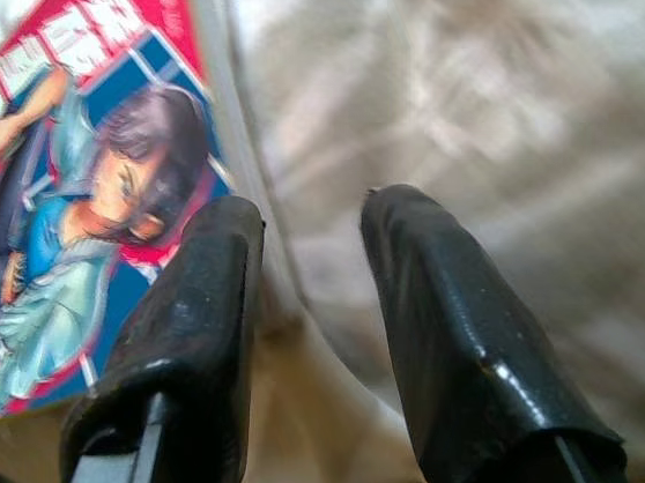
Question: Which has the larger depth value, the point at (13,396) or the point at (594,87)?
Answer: point at (13,396)

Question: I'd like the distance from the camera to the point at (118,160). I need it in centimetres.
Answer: 14

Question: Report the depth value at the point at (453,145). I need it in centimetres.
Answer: 10

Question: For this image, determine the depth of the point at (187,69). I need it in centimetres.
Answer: 13

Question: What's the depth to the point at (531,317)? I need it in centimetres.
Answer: 8

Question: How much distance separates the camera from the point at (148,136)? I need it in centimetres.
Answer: 14

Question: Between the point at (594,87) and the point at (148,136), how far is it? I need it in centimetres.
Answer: 11

